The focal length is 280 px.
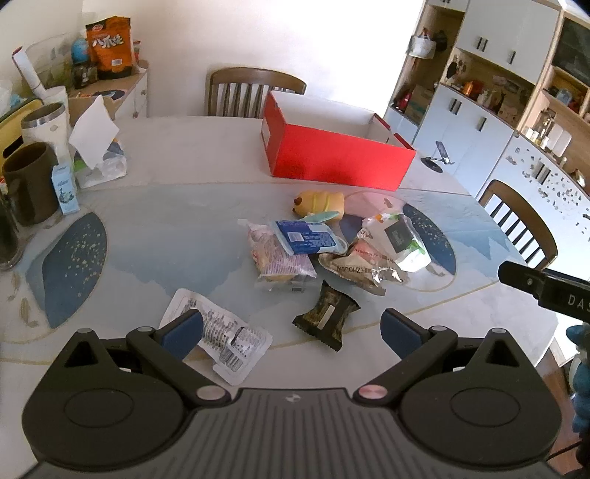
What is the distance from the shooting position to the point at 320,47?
1090mm

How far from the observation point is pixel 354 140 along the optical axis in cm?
47.9

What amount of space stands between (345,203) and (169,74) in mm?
1111

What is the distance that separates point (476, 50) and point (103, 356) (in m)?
3.011

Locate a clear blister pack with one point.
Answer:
(217, 334)

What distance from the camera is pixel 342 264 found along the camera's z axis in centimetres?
35.2

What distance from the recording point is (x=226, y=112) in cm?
121.5

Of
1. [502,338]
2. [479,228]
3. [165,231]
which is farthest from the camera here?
[479,228]

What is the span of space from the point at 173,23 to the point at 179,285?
121.1 centimetres

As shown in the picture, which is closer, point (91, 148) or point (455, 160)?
point (91, 148)

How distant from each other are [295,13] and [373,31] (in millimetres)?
416

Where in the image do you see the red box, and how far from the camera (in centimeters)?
(332, 155), 49.8 centimeters

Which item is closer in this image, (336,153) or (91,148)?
(91,148)

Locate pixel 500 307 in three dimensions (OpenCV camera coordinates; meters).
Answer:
(0.407, 0.121, 0.416)

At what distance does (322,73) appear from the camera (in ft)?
3.945

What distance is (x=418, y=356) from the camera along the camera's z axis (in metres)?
0.072

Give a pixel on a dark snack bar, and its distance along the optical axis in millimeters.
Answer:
[326, 319], 304 millimeters

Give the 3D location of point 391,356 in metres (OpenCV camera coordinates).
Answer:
(0.123, 0.138, 0.307)

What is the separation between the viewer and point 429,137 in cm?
252.0

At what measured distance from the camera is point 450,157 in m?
2.320
